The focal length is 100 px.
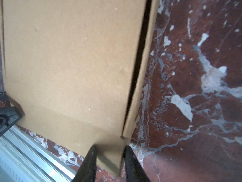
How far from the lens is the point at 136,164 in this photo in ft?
0.23

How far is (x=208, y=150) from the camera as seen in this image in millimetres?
108

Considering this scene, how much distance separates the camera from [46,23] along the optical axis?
0.273 ft

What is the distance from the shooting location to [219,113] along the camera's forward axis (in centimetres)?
10.2

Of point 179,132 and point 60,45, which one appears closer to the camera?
point 60,45

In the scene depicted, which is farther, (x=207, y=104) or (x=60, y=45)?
(x=207, y=104)

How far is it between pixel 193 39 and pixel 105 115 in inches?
3.97

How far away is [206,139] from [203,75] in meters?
0.06

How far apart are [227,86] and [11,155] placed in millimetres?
383

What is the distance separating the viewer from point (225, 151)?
0.343ft

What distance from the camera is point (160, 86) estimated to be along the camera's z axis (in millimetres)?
112

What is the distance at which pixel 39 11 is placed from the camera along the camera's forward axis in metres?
0.08

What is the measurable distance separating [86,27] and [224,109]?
13.4cm

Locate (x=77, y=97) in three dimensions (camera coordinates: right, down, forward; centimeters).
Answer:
(-3.9, 0.6, 8.6)

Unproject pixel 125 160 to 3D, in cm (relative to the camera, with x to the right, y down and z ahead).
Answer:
(0.3, 5.3, 8.5)

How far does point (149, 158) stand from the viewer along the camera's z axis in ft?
0.41

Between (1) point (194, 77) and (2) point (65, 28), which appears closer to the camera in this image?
(2) point (65, 28)
